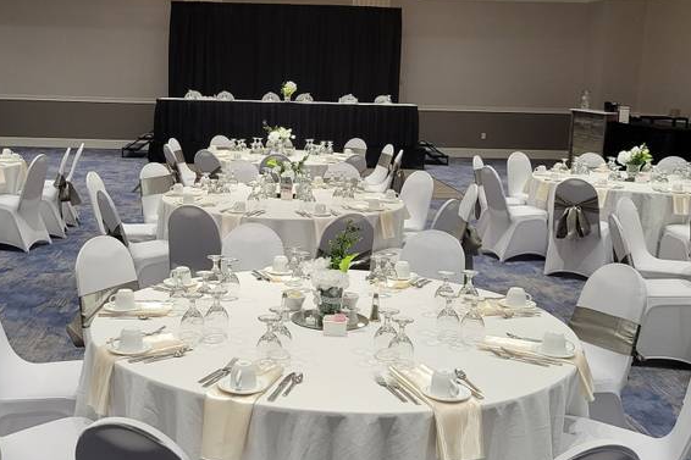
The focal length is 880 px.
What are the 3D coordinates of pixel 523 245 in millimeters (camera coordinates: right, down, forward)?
(1774, 164, 8920)

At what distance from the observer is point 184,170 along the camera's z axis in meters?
9.86

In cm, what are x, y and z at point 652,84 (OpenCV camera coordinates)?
(576, -272, 1706)

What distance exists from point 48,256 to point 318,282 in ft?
18.4

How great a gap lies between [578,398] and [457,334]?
0.52m

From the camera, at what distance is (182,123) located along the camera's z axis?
15.4 m

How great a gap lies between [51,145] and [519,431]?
1667 cm

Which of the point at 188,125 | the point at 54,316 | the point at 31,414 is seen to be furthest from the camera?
the point at 188,125

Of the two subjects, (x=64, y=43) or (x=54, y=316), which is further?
(x=64, y=43)

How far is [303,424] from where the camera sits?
2.66 m

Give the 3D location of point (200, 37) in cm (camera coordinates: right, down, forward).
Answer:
(-289, -383, 1763)

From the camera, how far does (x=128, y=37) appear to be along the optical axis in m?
17.8

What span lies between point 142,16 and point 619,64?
9451 millimetres

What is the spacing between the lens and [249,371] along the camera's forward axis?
2764 mm

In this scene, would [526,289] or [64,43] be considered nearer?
[526,289]

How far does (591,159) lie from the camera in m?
9.97

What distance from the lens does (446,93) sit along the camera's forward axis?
1847cm

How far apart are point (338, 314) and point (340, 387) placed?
703mm

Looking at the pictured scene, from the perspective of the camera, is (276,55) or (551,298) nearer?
(551,298)

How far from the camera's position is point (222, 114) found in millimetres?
15403

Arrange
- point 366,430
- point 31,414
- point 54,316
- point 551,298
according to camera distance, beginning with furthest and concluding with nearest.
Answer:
1. point 551,298
2. point 54,316
3. point 31,414
4. point 366,430

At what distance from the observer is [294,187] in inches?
280

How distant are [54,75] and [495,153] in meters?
9.23
